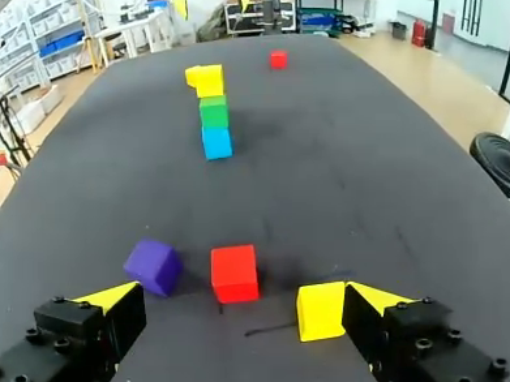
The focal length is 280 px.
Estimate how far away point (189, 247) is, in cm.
22.7
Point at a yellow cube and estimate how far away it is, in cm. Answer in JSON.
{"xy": [318, 300], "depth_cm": 15.3}
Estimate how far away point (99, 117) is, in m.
0.44
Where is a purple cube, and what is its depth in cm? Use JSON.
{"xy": [154, 264], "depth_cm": 18.1}
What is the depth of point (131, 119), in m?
0.41
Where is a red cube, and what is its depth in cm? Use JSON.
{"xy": [235, 283], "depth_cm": 16.9}
